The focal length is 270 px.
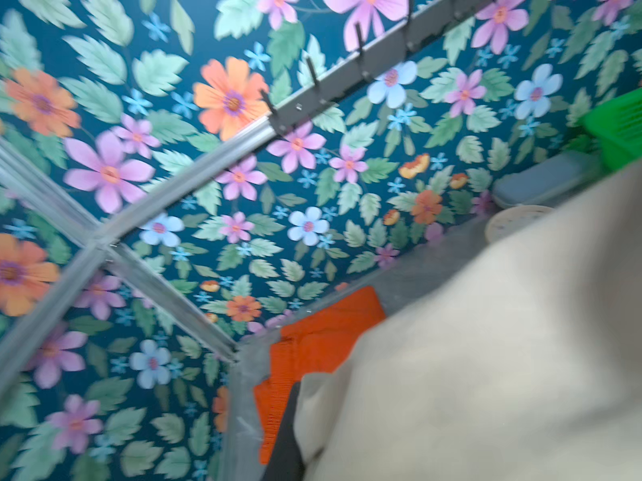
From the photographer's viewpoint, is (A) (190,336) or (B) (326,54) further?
(A) (190,336)

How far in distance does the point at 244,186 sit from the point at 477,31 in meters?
0.470

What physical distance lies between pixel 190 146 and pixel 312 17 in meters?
0.270

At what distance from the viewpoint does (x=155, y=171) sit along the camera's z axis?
46.5cm

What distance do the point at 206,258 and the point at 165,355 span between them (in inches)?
8.11

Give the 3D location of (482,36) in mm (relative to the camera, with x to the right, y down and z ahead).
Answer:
(268, -319, 466)

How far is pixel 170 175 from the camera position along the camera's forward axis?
0.474 m

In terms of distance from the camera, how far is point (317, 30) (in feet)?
1.344

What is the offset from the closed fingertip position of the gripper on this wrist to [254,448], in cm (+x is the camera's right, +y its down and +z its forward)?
(-11.9, 31.2, 39.9)

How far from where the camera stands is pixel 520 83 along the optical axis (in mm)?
520

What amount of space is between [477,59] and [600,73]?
0.263m

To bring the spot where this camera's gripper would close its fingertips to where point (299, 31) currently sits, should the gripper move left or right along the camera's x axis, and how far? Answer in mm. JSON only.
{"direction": "left", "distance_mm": 28}

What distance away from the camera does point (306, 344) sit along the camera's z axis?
550 mm

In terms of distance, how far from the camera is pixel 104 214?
0.486 metres

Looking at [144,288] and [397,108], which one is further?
[144,288]

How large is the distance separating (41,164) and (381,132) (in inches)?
23.09

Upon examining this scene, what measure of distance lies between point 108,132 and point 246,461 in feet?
1.912

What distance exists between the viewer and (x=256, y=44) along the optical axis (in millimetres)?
401

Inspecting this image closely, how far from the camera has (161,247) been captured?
54.5cm

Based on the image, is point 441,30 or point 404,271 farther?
point 404,271

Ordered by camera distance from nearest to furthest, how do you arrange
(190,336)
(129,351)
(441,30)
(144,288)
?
(441,30)
(129,351)
(144,288)
(190,336)

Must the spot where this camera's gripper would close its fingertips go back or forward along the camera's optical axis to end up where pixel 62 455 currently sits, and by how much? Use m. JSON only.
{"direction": "forward", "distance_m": 0.240}

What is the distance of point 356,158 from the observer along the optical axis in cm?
53.4

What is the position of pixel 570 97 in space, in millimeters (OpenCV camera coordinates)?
(487, -261, 551)

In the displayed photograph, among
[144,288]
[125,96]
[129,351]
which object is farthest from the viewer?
[144,288]

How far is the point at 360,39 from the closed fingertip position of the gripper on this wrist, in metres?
0.423

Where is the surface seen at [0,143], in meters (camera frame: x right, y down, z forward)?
(-0.495, -0.140, 0.393)
